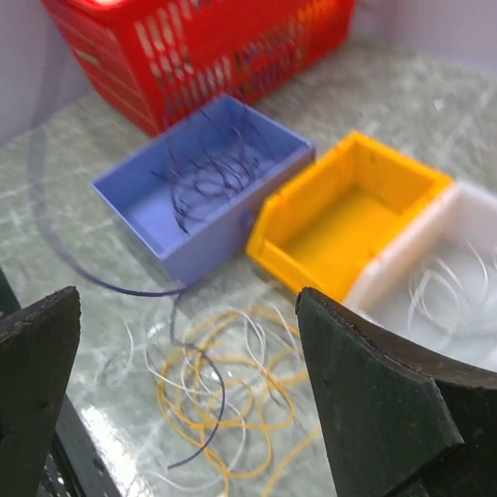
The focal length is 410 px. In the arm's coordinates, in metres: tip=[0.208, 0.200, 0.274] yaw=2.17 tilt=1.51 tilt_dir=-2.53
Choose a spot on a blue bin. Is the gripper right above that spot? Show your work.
Blue bin: at (136, 188)
Spot straight below the gripper: (267, 442)
Error right in the image ≈ -0.149 m
Error up in the image ≈ 0.320 m
Image right, in the arm's axes = (cos(yaw), sin(yaw)) = (cos(2.17), sin(2.17)) = (-0.564, 0.826)
Image up, in the arm's axes = (-sin(yaw), cos(yaw)) = (-0.826, -0.564)
Move = error right × image right + error up × image up = -0.149 × (-0.564, 0.826) + 0.320 × (-0.826, -0.564) = (-0.180, -0.304) m
New position = tip + move = (0.208, 0.200) + (-0.180, -0.304) = (0.028, -0.104) m
Distance to move = √((-0.180)² + (-0.304)²) = 0.353 m
Lined up (within 0.02 m)? 0.353 ≥ 0.02, so no
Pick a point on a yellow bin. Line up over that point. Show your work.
Yellow bin: at (326, 223)
Spot straight below the gripper: (267, 442)
Error right in the image ≈ 0.091 m
Error up in the image ≈ 0.237 m
Image right, in the arm's axes = (cos(yaw), sin(yaw)) = (cos(2.17), sin(2.17)) = (-0.564, 0.826)
Image up, in the arm's axes = (-sin(yaw), cos(yaw)) = (-0.826, -0.564)
Move = error right × image right + error up × image up = 0.091 × (-0.564, 0.826) + 0.237 × (-0.826, -0.564) = (-0.247, -0.059) m
New position = tip + move = (0.208, 0.200) + (-0.247, -0.059) = (-0.039, 0.141) m
Distance to move = √((-0.247)² + (-0.059)²) = 0.254 m
Lined up before moving (within 0.02 m)? 0.254 ≥ 0.02, so no
